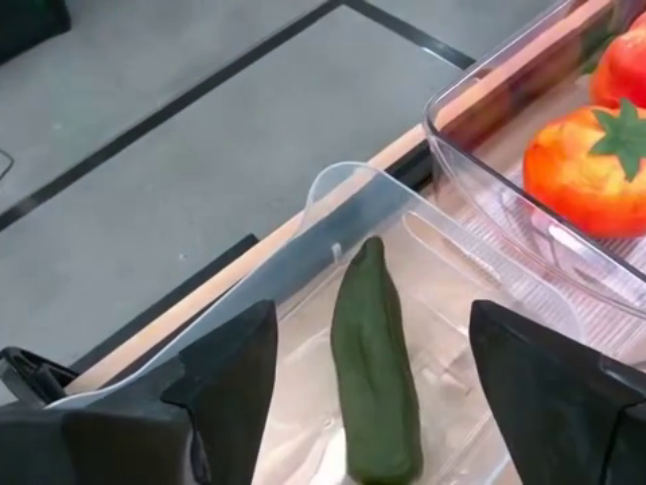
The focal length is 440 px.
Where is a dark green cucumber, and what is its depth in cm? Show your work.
Pixel: (366, 332)
Edge pixels: (335, 368), (409, 358)
Size in pixels = √((409 - 335)² + (368 - 358)²) = 75 px
True size ≈ 3.8 cm
Depth = focal length × true size / size in pixels = 440 × 3.8 / 75 = 22.3 cm
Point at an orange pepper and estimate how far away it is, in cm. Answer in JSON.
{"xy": [606, 156], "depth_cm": 22.1}
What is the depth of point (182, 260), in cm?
131.6
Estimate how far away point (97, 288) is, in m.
1.32
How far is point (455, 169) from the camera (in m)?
0.19
